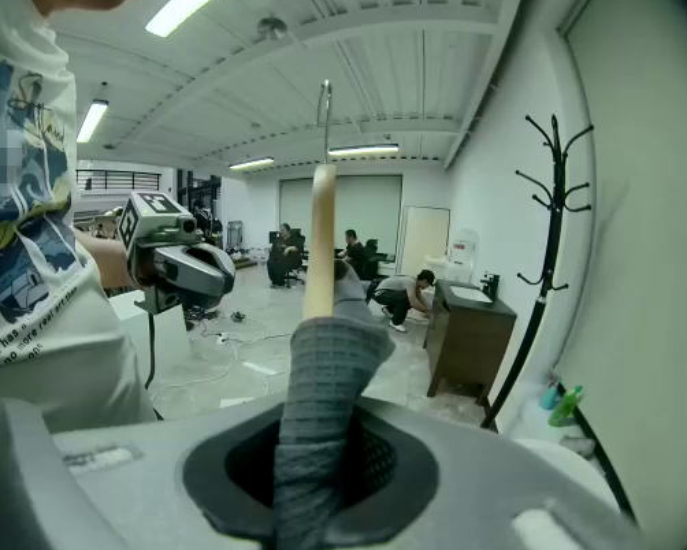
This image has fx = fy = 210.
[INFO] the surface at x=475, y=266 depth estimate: 2.3 meters
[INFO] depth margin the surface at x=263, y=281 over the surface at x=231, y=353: 2.4 meters
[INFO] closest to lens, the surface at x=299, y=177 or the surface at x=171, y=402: the surface at x=171, y=402
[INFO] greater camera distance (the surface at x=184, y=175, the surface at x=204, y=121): the surface at x=184, y=175
